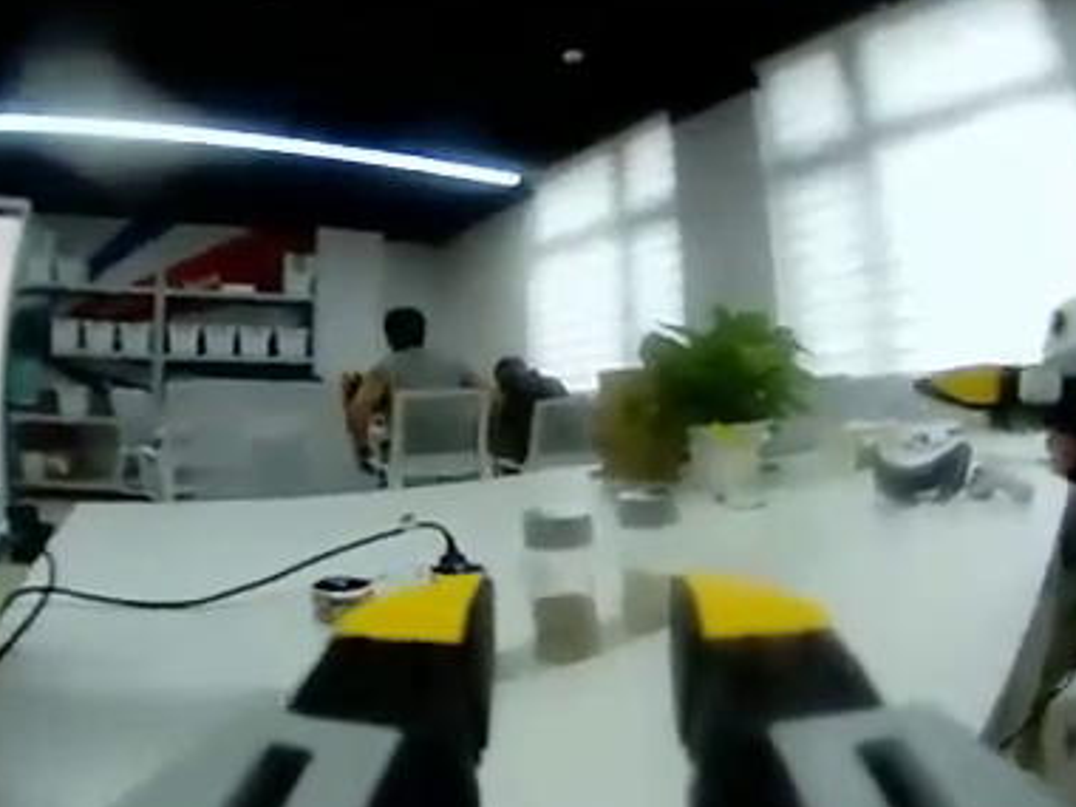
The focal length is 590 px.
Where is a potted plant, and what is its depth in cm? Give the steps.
Position in the image: (729, 380)
Opposite edges: (674, 431), (798, 348)
Size in pixels = sqrt((798 - 674)^2 + (431 - 348)^2) = 149 px
Physical size: about 31.0 cm
Distance = focal length * physical size / size in pixels = 590 * 31.0 / 149 = 122.8 cm
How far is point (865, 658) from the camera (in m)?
0.355
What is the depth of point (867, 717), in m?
0.062
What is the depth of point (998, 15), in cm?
193.9
